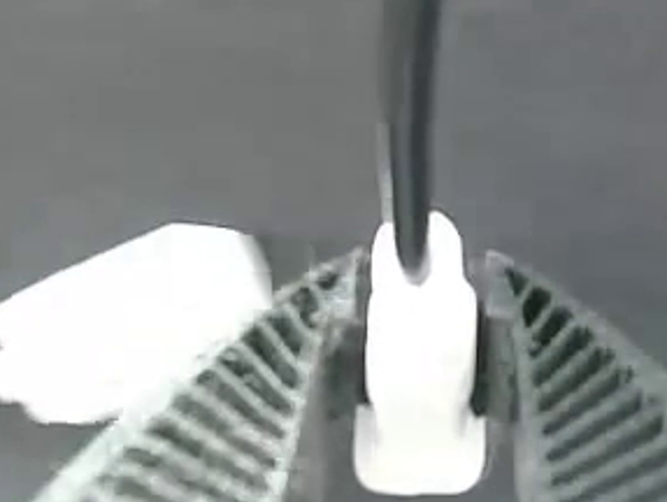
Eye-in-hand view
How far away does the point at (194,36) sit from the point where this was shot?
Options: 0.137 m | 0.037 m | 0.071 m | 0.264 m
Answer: 0.264 m
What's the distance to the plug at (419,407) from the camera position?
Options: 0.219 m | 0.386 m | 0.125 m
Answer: 0.125 m
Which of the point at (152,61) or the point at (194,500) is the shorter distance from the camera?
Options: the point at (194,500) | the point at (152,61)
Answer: the point at (194,500)
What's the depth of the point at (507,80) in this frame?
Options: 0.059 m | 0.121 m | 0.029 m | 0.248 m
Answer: 0.248 m
